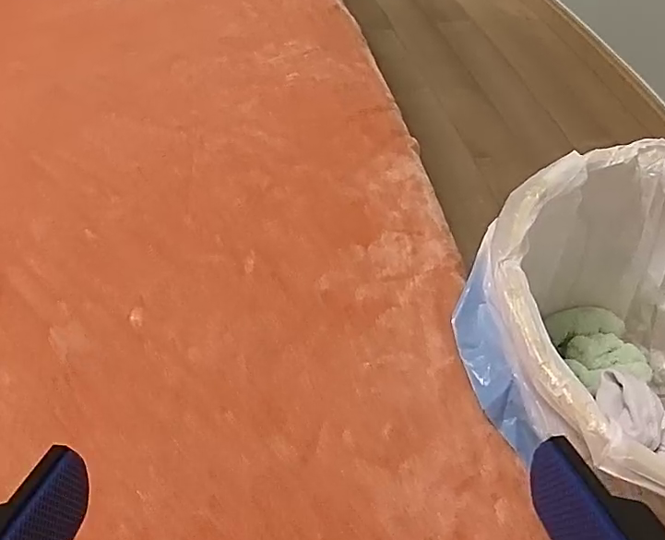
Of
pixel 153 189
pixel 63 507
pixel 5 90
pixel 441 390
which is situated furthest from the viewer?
pixel 5 90

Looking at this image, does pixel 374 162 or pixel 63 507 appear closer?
pixel 63 507

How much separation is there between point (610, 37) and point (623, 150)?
46.94 inches

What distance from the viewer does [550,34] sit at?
57.44 inches

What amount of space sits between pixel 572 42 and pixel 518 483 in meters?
1.497

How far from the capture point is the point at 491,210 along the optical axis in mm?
1037

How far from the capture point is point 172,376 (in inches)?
11.68

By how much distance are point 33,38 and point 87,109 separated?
0.248 meters

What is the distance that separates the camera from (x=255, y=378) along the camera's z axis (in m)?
0.293

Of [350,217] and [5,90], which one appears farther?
[5,90]

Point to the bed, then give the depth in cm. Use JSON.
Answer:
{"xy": [43, 272], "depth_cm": 35.6}

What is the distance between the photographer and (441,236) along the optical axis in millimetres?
364

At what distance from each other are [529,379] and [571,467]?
0.167 meters

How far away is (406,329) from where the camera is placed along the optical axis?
310 millimetres

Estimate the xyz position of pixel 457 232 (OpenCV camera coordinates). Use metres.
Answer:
(0.226, -0.068, 1.008)

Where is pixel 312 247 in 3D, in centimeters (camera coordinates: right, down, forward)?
(-1.2, -1.4, 35.0)

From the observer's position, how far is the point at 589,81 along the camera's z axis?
130.4 centimetres

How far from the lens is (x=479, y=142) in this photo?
3.821 feet
